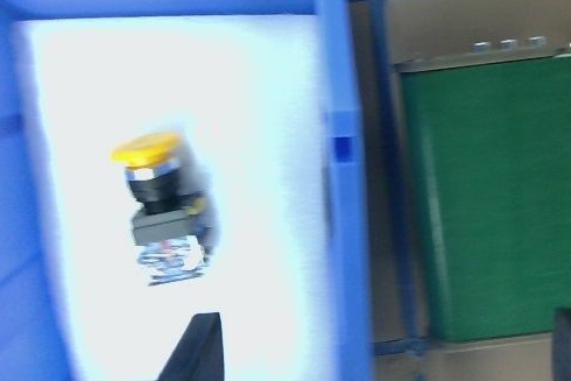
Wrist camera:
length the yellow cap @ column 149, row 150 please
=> close to 3.7 cm
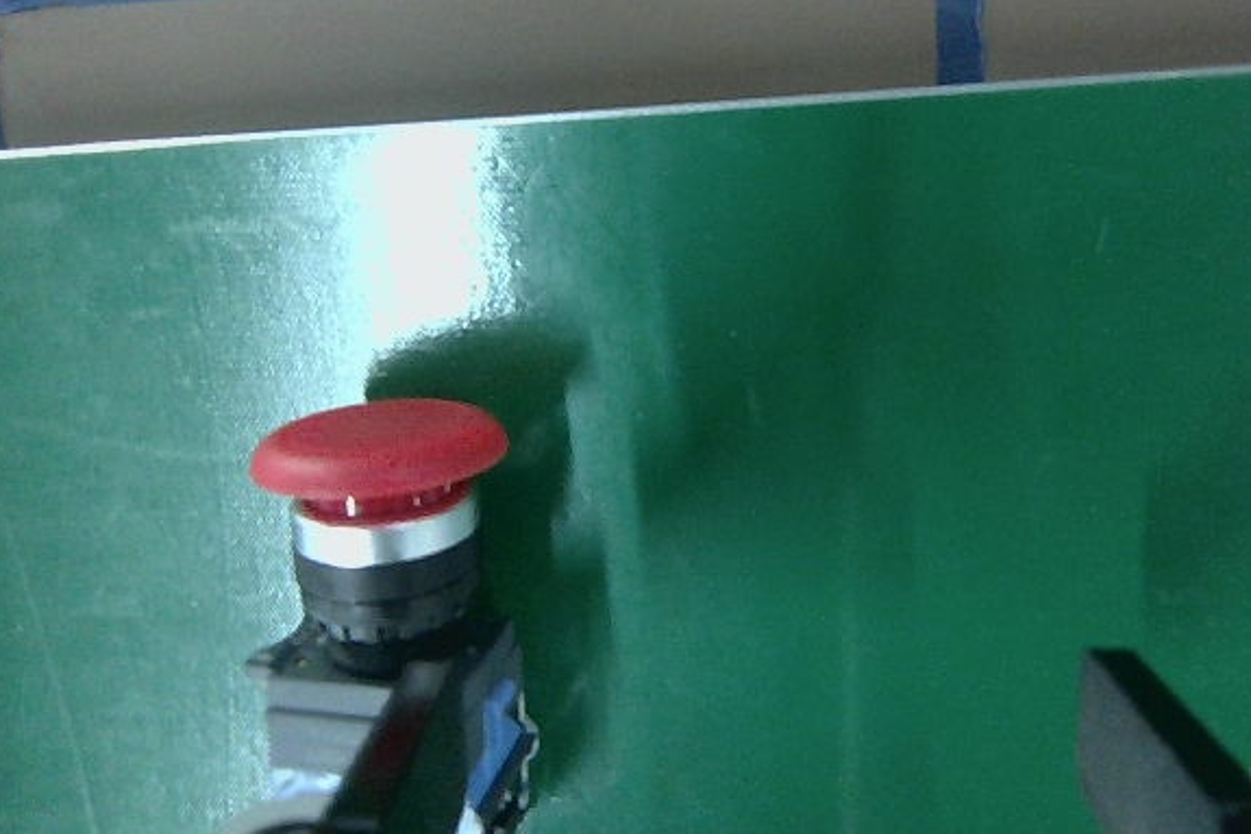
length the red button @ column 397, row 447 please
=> close to 3.8 cm
